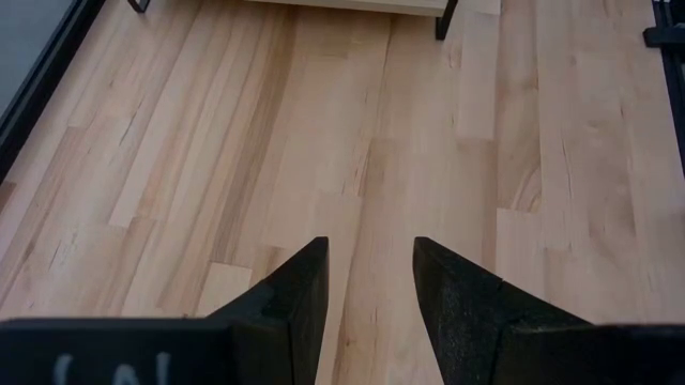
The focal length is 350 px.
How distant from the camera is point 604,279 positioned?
330mm

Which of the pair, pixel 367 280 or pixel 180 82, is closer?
pixel 367 280

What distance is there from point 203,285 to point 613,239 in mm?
408

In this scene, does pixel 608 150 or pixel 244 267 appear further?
pixel 608 150

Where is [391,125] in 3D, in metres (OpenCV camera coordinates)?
(0.052, -0.080, 0.391)

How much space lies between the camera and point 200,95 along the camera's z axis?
1.339 ft

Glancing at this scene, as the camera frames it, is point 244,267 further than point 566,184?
No

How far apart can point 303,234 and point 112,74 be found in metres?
0.316

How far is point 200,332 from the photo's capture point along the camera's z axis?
0.113 feet

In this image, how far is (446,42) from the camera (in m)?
0.433

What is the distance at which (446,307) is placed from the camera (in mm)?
80

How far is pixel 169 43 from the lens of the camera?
437 mm

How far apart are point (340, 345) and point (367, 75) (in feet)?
0.987

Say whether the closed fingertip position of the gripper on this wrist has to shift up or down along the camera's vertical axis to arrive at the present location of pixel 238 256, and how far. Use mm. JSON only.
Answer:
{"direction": "down", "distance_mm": 40}

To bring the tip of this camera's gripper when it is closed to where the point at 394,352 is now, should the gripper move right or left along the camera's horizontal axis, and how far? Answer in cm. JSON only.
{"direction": "right", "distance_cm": 3.4}

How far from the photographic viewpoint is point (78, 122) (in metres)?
0.397

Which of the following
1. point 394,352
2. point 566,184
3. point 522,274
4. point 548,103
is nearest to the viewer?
point 394,352

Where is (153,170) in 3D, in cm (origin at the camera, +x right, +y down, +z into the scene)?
(-20.8, -2.8, 37.4)

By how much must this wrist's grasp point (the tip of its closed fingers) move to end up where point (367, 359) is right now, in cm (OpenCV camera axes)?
(1.0, 12.7, 19.8)

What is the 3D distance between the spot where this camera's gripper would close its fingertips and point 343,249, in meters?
0.235

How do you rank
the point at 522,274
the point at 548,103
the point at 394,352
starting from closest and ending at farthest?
the point at 394,352
the point at 522,274
the point at 548,103

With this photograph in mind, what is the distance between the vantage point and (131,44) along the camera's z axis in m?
0.437

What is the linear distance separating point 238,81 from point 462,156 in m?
0.276

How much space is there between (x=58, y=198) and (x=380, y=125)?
355 millimetres

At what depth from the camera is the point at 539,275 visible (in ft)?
1.088

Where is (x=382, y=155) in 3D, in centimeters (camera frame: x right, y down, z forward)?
(4.1, -4.4, 37.8)

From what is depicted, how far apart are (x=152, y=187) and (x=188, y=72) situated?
6.02 inches
